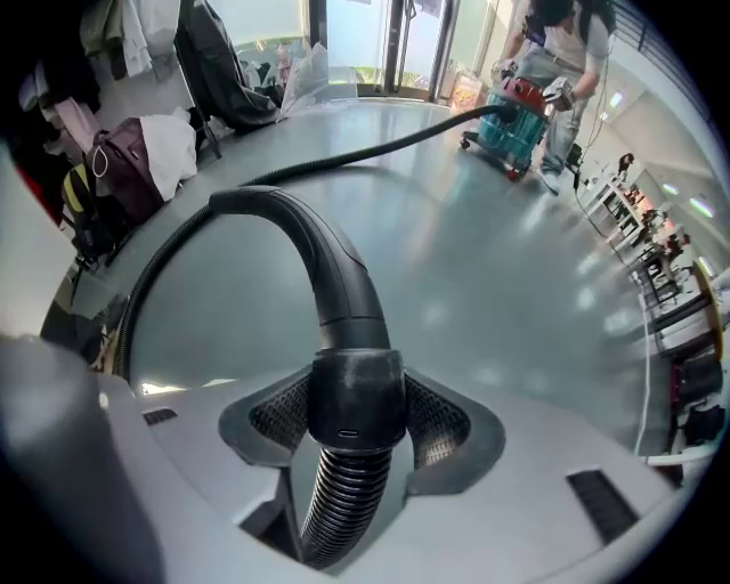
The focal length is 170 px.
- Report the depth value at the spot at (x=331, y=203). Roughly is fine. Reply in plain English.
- Looking through the camera, the spot at (x=331, y=203) is about 39 centimeters away.
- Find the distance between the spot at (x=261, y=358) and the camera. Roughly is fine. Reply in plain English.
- Along the camera's viewing axis, the spot at (x=261, y=358) is 24 centimeters out.
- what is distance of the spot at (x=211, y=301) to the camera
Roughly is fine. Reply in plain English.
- The scene depth at the spot at (x=211, y=301) is 27 centimeters.
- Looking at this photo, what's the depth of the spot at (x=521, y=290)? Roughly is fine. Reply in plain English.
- The spot at (x=521, y=290) lies at roughly 32 centimeters from the camera.
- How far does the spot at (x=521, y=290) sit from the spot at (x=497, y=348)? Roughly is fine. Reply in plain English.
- distance from the spot at (x=497, y=348) to the spot at (x=521, y=290) is roughly 17 centimeters
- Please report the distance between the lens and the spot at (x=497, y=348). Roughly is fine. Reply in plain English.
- Judging by eye, the spot at (x=497, y=348) is 27 centimeters from the camera.
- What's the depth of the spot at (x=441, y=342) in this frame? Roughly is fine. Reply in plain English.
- In this image, the depth of the spot at (x=441, y=342) is roughly 27 centimeters.
